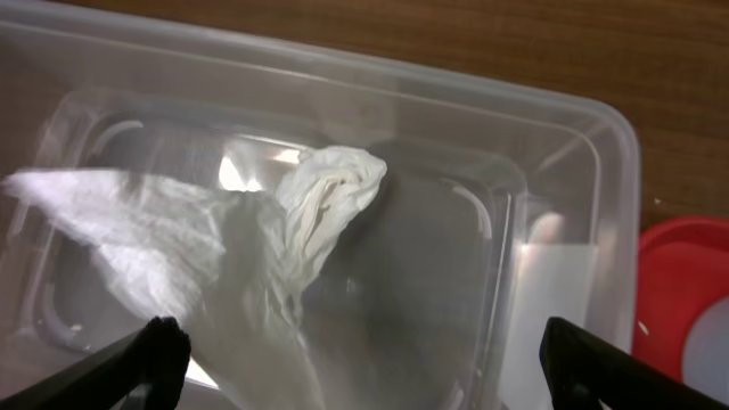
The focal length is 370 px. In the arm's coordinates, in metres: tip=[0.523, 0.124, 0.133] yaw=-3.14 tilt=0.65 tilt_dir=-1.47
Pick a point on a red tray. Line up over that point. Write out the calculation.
Red tray: at (685, 244)
Where the gripper would land: (379, 302)
Error right in the picture ≈ 0.184 m
Error up in the picture ≈ 0.037 m
Picture right, in the arm's axes = (cos(yaw), sin(yaw)) = (cos(-3.14), sin(-3.14)) = (-1.000, -0.002)
Picture up, in the arm's axes = (-sin(yaw), cos(yaw)) = (0.002, -1.000)
Move = error right * picture right + error up * picture up = 0.184 * (-1.000, -0.002) + 0.037 * (0.002, -1.000) = (-0.184, -0.037) m
Target = tip + move = (0.523, 0.124) + (-0.184, -0.037) = (0.339, 0.087) m
Length of the move = sqrt((-0.184)^2 + (-0.037)^2) = 0.188 m
Lined up to begin with (within 0.02 m)? 0.188 >= 0.02, so no
